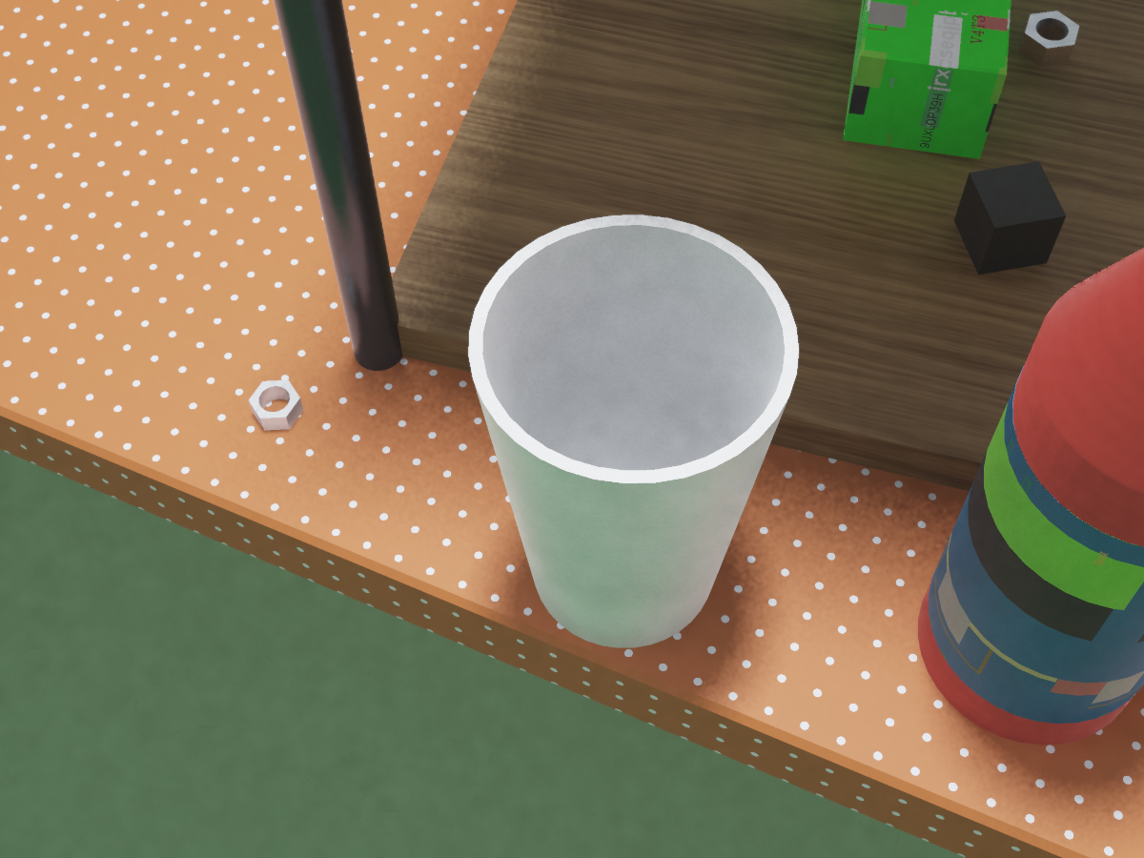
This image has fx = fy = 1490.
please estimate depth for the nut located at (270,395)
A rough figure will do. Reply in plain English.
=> Approximately 43 centimeters.
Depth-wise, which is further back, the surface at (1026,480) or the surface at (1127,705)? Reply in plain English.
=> The surface at (1127,705) is further.
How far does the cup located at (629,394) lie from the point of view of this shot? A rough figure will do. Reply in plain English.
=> It's 38 centimeters away.
